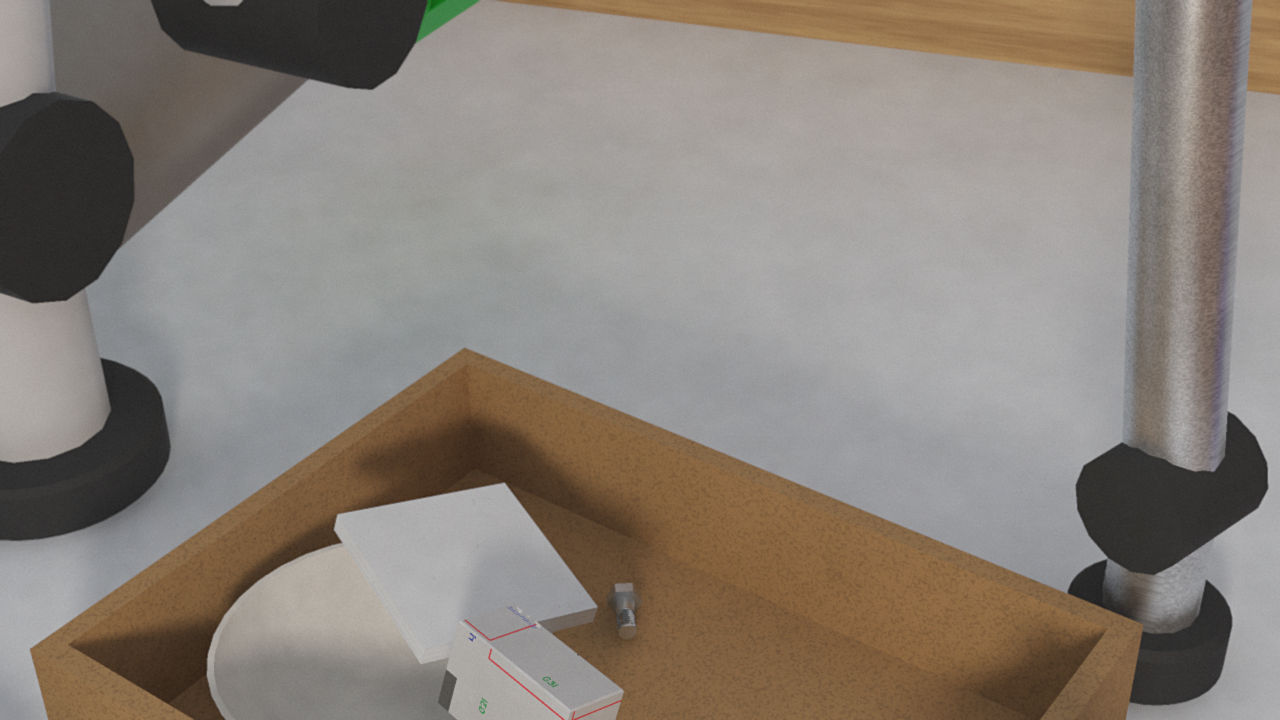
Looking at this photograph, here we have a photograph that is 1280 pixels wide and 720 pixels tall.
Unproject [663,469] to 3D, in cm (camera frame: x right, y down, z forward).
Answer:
(1.2, 5.7, 95.2)

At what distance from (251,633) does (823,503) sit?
0.930ft

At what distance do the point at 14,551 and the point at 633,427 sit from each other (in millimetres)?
346

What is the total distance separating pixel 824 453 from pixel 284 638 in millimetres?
337

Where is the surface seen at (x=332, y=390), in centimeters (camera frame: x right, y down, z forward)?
(-18.8, 1.9, 112.1)

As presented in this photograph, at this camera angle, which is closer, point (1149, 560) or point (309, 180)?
point (1149, 560)

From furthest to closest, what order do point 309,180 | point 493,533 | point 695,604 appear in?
point 309,180 > point 695,604 > point 493,533

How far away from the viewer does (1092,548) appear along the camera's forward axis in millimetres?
987

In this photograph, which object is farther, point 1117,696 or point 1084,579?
point 1084,579

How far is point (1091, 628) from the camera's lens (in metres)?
0.828

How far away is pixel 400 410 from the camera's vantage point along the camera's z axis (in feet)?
3.188

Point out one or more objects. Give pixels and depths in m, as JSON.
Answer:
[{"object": "bolt", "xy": [625, 608], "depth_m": 0.927}, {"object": "box", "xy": [521, 674], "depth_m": 0.760}]

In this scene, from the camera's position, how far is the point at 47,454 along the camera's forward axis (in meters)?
1.006

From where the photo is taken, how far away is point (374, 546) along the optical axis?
854 millimetres

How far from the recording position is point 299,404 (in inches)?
43.65

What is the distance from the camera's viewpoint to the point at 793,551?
3.024 feet

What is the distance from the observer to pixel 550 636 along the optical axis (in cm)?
78.9

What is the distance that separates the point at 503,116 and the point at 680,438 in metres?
0.554
